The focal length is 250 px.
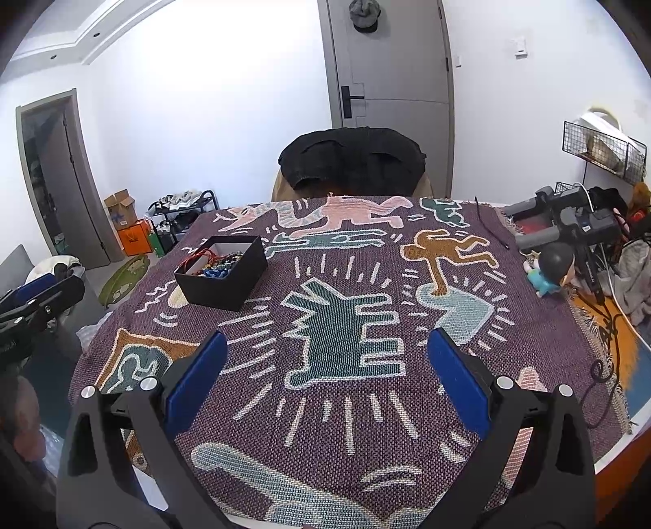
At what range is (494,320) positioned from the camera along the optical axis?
268 millimetres

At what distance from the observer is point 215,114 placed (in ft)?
5.016

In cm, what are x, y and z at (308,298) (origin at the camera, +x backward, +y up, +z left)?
(-35.0, -5.2, 2.5)

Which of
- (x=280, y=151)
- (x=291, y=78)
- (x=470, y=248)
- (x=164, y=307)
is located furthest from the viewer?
(x=280, y=151)

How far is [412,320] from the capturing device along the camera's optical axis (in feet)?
0.966

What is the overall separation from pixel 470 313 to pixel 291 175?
620mm

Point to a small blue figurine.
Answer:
(547, 268)

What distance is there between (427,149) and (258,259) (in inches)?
66.46

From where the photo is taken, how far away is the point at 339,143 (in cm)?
74.2

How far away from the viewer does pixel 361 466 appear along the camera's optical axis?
0.525ft

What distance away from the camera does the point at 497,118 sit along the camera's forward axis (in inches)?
35.50

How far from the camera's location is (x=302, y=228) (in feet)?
1.743

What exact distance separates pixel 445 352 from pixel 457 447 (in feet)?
0.518

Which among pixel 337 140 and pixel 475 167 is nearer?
pixel 337 140

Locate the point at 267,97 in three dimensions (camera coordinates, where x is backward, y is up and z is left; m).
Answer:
(-1.466, 1.151, 0.411)

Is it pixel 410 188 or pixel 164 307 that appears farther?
pixel 410 188

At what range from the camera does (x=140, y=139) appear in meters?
1.594

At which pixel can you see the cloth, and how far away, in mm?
(346, 407), 213 mm

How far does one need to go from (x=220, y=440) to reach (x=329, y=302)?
0.735ft

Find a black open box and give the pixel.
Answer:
[227,285]
